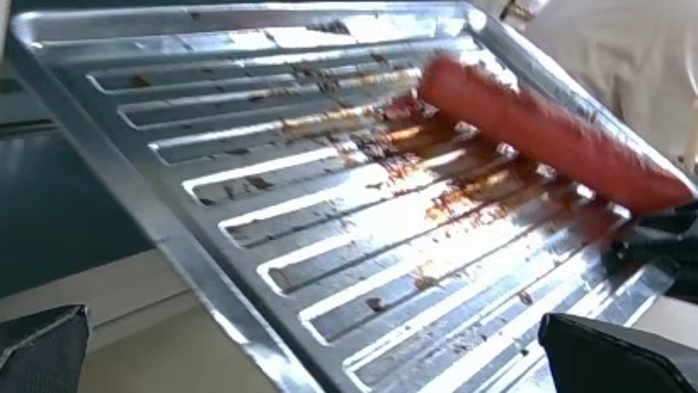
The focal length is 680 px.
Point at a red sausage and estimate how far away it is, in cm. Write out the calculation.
Location: (550, 135)
Edges: (425, 71), (679, 203)
Size in pixels = √((679 - 425)² + (203 - 71)²) = 286 px
Actual size ≈ 11.1 cm
Depth = focal length × actual size / size in pixels = 680 × 11.1 / 286 = 26.4 cm
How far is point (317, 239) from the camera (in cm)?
18.2
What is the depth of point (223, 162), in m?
0.19
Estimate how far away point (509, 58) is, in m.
0.34
